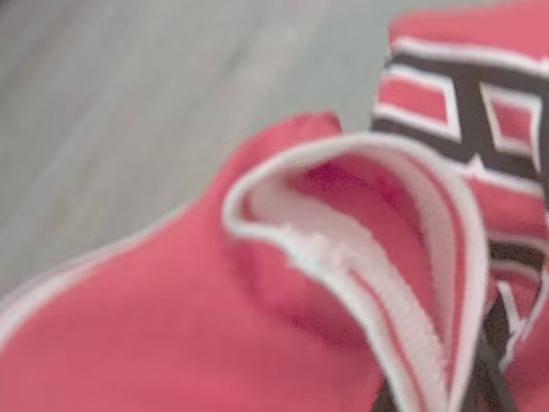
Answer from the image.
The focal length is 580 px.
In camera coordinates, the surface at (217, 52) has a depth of 109 centimeters.
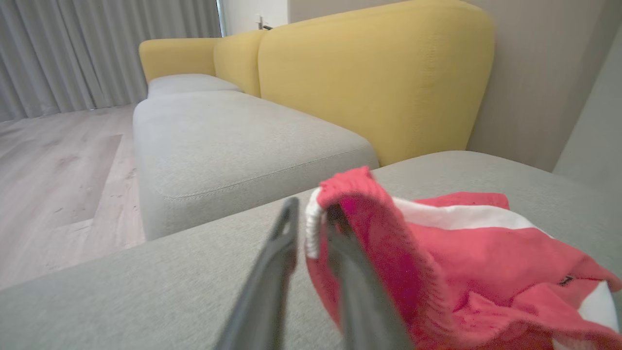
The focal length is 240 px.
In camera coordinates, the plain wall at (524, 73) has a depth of 61 centimeters.
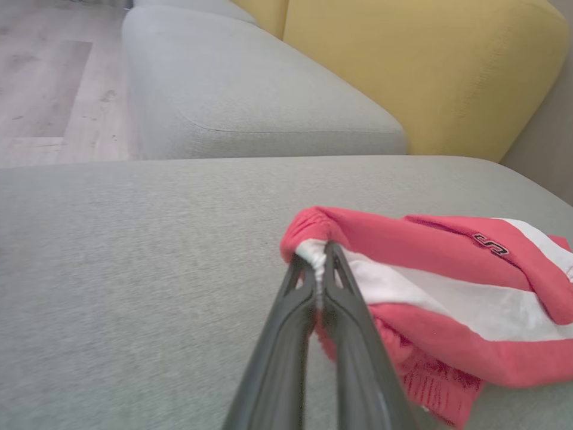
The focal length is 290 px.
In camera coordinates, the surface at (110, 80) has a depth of 143 centimeters.
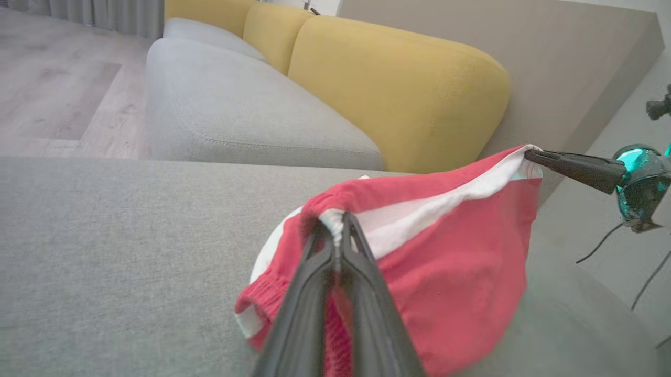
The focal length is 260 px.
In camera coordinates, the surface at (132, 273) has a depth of 17 centimeters.
